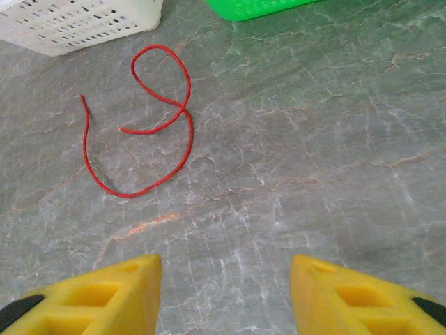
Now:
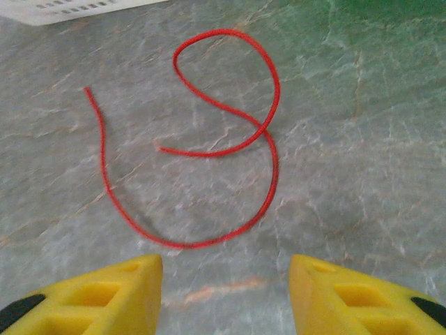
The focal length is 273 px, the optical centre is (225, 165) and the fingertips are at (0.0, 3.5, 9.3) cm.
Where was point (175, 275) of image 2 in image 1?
[123, 217]
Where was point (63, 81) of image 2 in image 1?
[67, 92]
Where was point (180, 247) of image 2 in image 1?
[128, 197]
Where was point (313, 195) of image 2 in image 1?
[213, 151]
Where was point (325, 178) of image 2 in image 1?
[221, 139]
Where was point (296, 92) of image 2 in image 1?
[208, 85]
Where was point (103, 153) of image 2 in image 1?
[86, 136]
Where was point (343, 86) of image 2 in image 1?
[237, 79]
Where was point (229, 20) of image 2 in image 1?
[174, 43]
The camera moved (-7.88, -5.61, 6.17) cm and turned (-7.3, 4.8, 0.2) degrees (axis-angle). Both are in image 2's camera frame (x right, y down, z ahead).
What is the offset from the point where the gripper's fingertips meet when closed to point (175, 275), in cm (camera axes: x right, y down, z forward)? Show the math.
In image 1: (123, 217)
Lens distortion: small
Corrected for the turn = (123, 217) rotated by (7.3, -4.8, -0.2) degrees = (98, 183)
Parallax in y = 183 - 275 = -92 px
Pixels from centre = 183 - 165 = 18 px
Depth = (focal length * move down - pixels from centre * move ahead) / parallax = (273 * (-5.61) - 18 * 6.17) / (-92) = (-1531.53 - 111.06) / (-92) = -1642.59 / (-92) = 17.9 cm
Right of the camera = (x - centre x) * depth / focal length = (175 - 225) * 17.9 / 273 = -3.3 cm
Down from the camera = (y - centre y) * depth / focal length = (275 - 165) * 17.9 / 273 = 7.2 cm
Offset = (right, down, depth) - fingertips = (-3.3, 7.2, 17.9) - (0.0, 3.5, 9.3) = (-3.3, 3.7, 8.6) cm
Would closing now pinch that exact spot? no
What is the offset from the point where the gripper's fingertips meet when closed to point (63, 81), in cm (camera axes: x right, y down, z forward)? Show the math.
In image 1: (67, 92)
Lens distortion: small
Corrected for the turn = (67, 92) rotated by (7.3, -4.8, -0.2) degrees = (26, 48)
Parallax in x = 26 - 63 = -37 px
Pixels from centre = 26 - 225 = -199 px
Depth = (focal length * move right - pixels from centre * move ahead) / parallax = (273 * (-7.88) - (-199) * 6.17) / (-37) = (-2151.24 - (-1227.83)) / (-37) = -923.41 / (-37) = 25.0 cm
Right of the camera: about -15.1 cm
Down from the camera: about -7.7 cm
Offset = (right, down, depth) - fingertips = (-15.1, -7.7, 25.0) - (0.0, 3.5, 9.3) = (-15.1, -11.2, 15.7) cm
Would closing now pinch that exact spot? no
